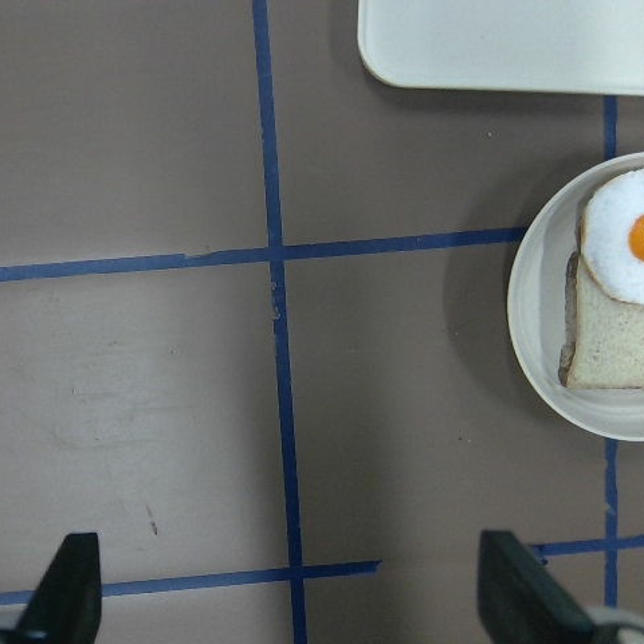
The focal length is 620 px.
Robot, how far forward along the gripper's axis is the bread from your fingertips in millimeters? No need to be exact.
Answer: Around 280 millimetres.
Is the gripper currently to the right of the bread, so that it must move left?
Answer: No.
